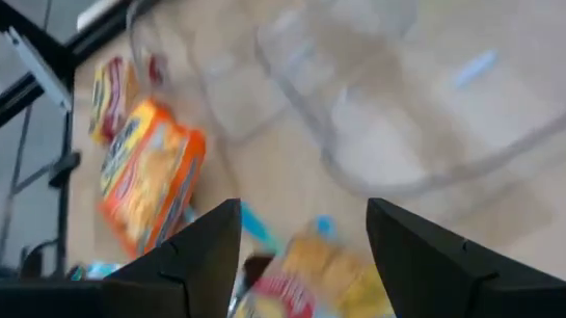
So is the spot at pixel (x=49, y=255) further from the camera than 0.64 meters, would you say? No
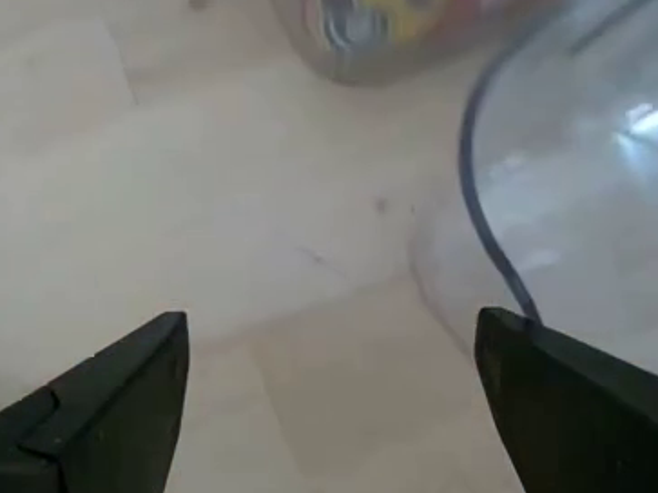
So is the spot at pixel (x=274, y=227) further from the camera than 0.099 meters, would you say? Yes
